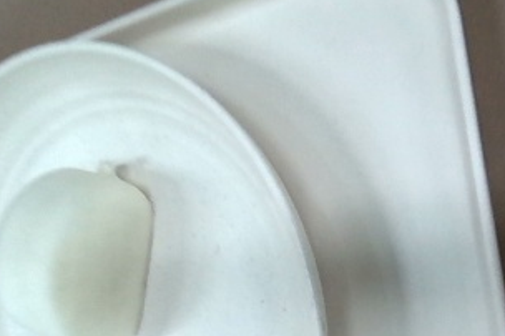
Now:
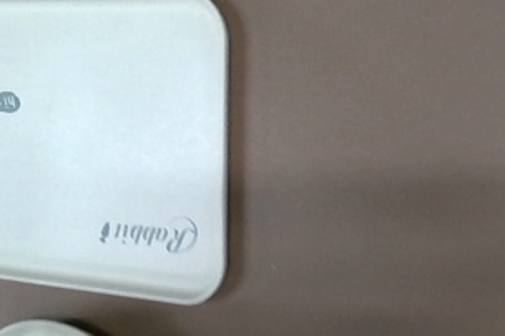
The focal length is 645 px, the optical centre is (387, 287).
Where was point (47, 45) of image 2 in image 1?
[91, 146]
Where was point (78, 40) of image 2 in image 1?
[144, 120]
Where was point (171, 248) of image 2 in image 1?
out of view
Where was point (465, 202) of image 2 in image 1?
out of view
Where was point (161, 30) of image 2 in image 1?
[305, 49]
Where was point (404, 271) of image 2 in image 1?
out of view
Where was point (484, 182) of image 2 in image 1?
out of view
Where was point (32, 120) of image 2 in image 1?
hidden
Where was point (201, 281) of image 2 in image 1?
out of view
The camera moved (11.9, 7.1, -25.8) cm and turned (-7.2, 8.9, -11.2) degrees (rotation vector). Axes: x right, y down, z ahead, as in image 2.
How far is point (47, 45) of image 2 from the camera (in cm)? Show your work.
In image 1: (91, 146)
Lens distortion: small
Without the rotation = (91, 146) rotated by (7.2, -8.9, 11.2) degrees = (-10, -32)
Shift in y = -32 - 45 = -77 px
Pixels from centre = -32 - 287 = -319 px
Depth = (focal length * move down - pixels from centre * move ahead) / shift = (645 * 7.1 - (-319) * (-25.8)) / (-77) = (4579.5 - 8230.2) / (-77) = -3650.7 / (-77) = 47.4 cm
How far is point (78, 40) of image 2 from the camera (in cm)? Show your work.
In image 1: (144, 120)
Lens distortion: small
Without the rotation = (144, 120) rotated by (7.2, -8.9, 11.2) degrees = (58, -47)
Shift in y = -47 - 40 = -87 px
Pixels from centre = -47 - 287 = -334 px
Depth = (focal length * move down - pixels from centre * move ahead) / shift = (645 * 7.1 - (-334) * (-25.8)) / (-87) = (4579.5 - 8617.2) / (-87) = -4037.7 / (-87) = 46.4 cm
